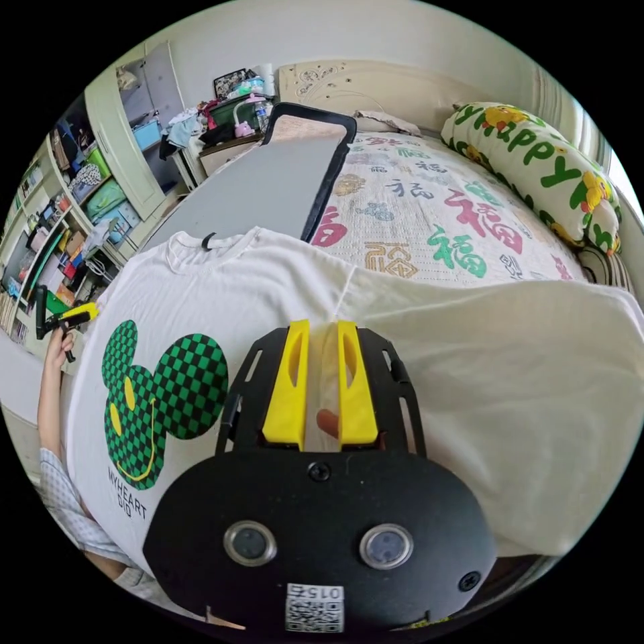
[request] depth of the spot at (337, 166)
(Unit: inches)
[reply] 16.7 in
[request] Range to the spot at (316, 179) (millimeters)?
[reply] 373 mm
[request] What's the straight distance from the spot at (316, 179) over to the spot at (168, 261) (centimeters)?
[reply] 36.8 cm
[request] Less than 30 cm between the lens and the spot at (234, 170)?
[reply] no
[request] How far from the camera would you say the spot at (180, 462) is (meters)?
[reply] 0.132 m
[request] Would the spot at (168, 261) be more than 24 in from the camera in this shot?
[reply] no
